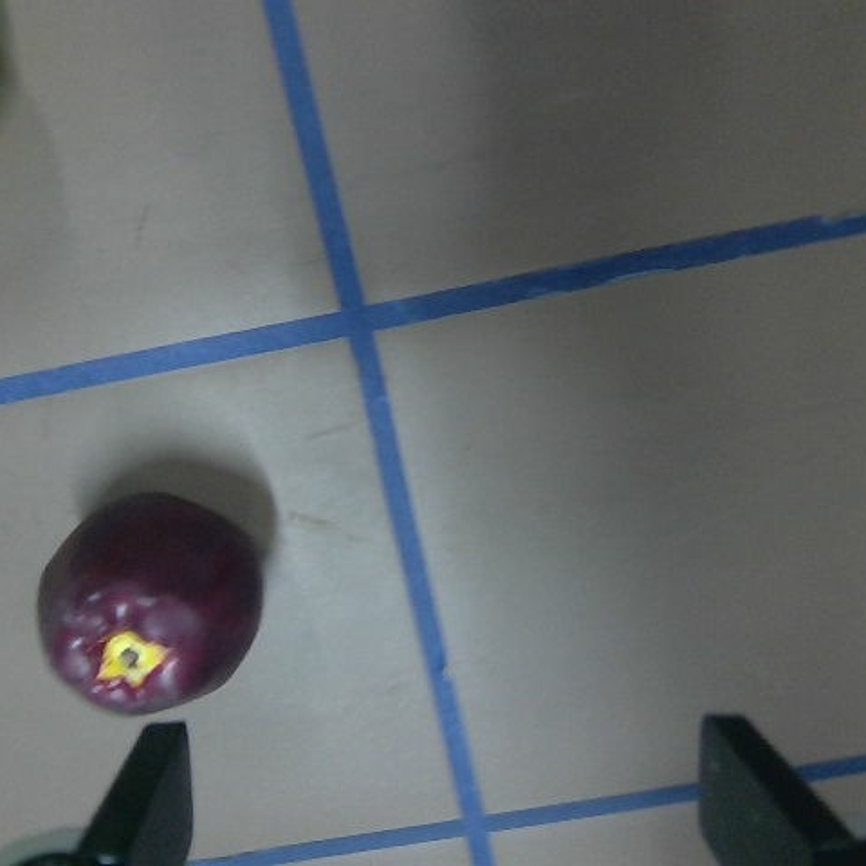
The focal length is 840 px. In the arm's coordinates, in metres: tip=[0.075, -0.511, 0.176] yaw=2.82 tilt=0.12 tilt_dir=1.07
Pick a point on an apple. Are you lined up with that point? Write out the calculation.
Apple: pixel (150, 587)
Spot straight below the gripper: (418, 476)
Offset right in the picture ≈ -0.091 m
Offset up in the picture ≈ -0.019 m
Picture right, in the arm's axes = (cos(yaw), sin(yaw)) = (cos(2.82), sin(2.82)) = (-0.949, 0.316)
Picture up, in the arm's axes = (-sin(yaw), cos(yaw)) = (-0.316, -0.949)
Move = offset right · picture right + offset up · picture up = -0.091 · (-0.949, 0.316) + (-0.019) · (-0.316, -0.949) = (0.092, -0.011) m
Target = tip + move = (0.075, -0.511) + (0.092, -0.011) = (0.167, -0.522) m
Distance to move = √(0.092² + (-0.011)²) = 0.093 m
Lined up (within 0.02 m)? 0.093 ≥ 0.02, so no
